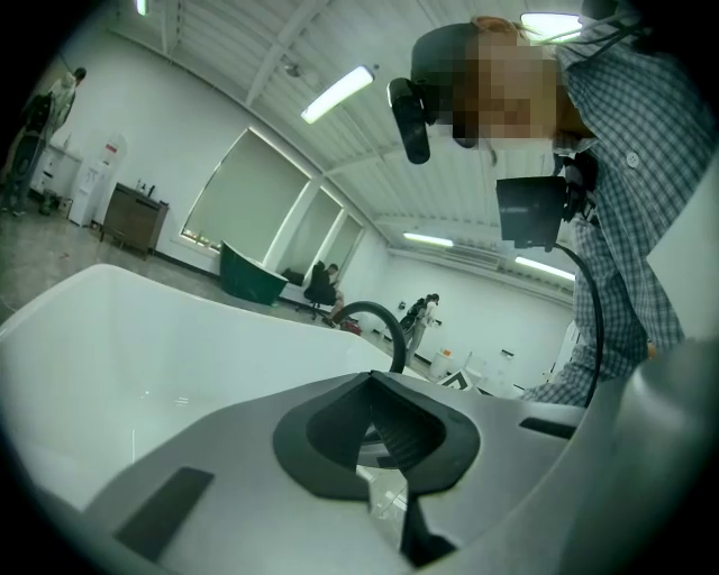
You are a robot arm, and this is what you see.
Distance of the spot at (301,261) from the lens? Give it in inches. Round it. 148 in
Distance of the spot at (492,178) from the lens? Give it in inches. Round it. 72 in
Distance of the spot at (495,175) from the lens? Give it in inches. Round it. 69 in
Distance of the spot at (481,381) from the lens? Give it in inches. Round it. 126 in
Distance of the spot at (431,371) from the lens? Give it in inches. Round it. 131 in
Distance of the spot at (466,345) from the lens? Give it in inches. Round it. 144 in
